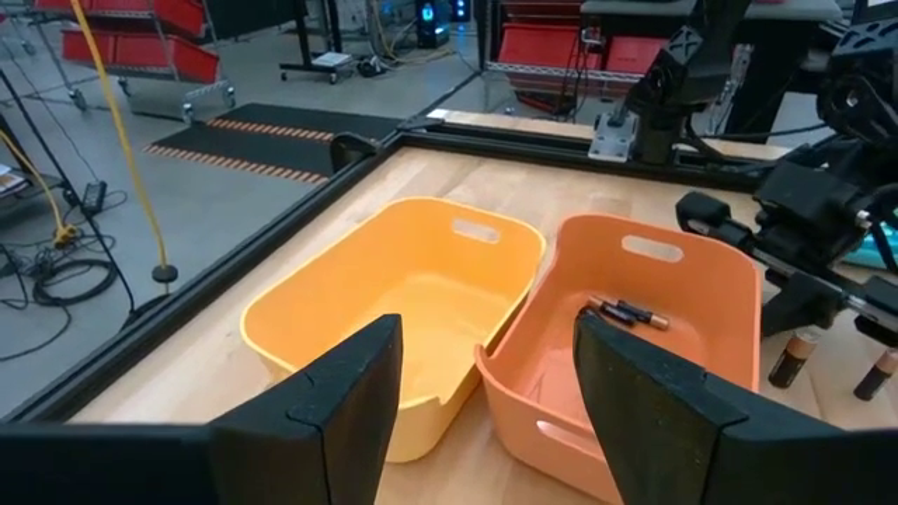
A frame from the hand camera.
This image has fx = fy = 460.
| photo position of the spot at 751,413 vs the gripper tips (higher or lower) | lower |
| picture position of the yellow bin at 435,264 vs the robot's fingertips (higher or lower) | higher |
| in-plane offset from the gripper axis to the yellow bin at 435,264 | 3 centimeters left; 10 centimeters down |
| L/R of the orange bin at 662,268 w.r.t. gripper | right |
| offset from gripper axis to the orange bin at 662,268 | 16 centimeters right; 8 centimeters down |
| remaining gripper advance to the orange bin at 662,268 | 24 centimeters |
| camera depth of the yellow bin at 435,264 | 42 centimeters |
